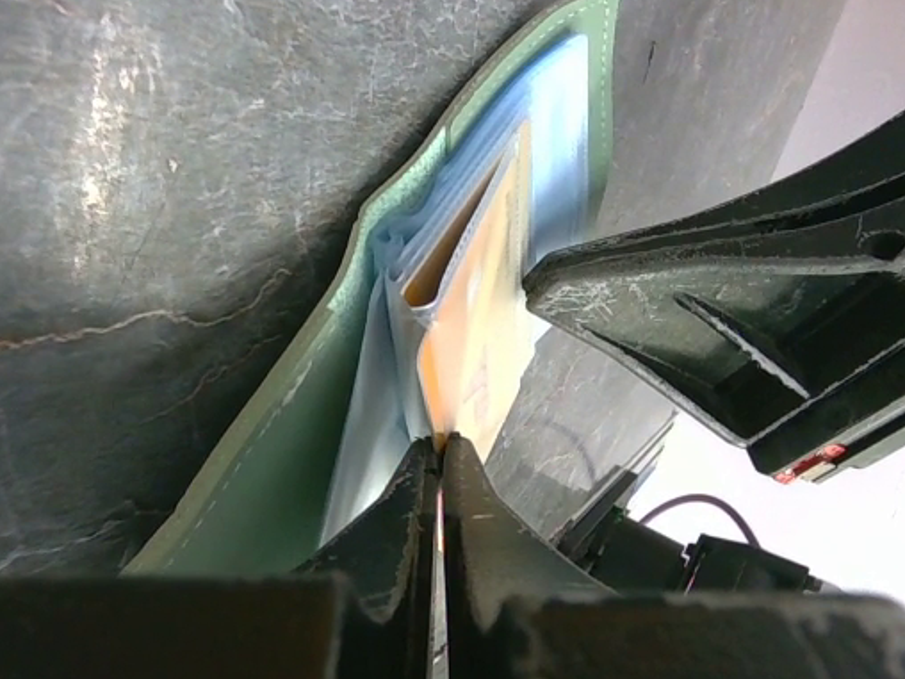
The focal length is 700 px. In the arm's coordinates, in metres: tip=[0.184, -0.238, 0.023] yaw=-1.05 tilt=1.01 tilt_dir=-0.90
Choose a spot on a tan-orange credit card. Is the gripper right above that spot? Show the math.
Tan-orange credit card: pixel (476, 351)
Where the gripper would land: (369, 425)
Offset right in the image ≈ 0.018 m
Offset up in the image ≈ 0.016 m
Image right, in the arm's axes = (cos(yaw), sin(yaw)) = (cos(-1.05), sin(-1.05)) = (0.498, -0.867)
Image up, in the arm's axes = (-sin(yaw), cos(yaw)) = (0.867, 0.498)
Move = offset right × image right + offset up × image up = 0.018 × (0.498, -0.867) + 0.016 × (0.867, 0.498) = (0.023, -0.008) m
Goal = tip + move = (0.184, -0.238) + (0.023, -0.008) = (0.207, -0.246) m
Length of the move = √(0.023² + (-0.008)²) = 0.024 m
Lined up (within 0.02 m)? 0.024 ≥ 0.02, so no
